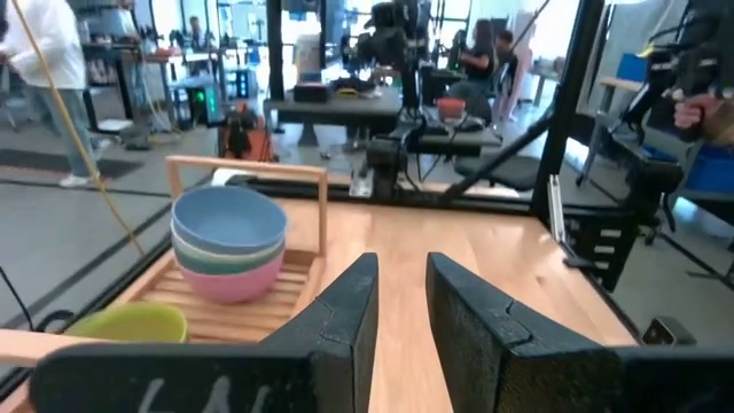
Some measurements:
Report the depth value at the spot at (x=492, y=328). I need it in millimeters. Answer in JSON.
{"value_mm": 63}
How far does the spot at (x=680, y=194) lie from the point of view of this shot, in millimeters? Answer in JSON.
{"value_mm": 2335}
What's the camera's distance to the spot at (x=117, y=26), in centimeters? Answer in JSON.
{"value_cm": 358.6}
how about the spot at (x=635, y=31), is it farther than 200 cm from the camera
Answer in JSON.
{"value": true}
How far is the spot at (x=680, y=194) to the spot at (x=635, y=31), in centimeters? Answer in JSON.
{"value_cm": 149.4}
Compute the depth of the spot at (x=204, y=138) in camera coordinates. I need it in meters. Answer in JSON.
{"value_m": 3.962}
